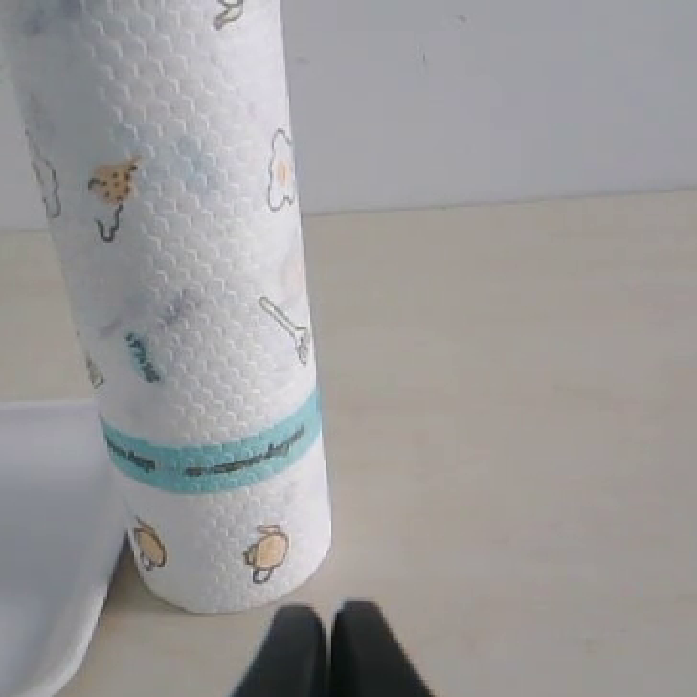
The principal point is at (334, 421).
Taking the point where the gripper's fingers meet when closed as the origin, give the x, y, z location of the paper towel roll in m along the camera axes, x forward, y left, z up.
0.137, 0.049, 0.119
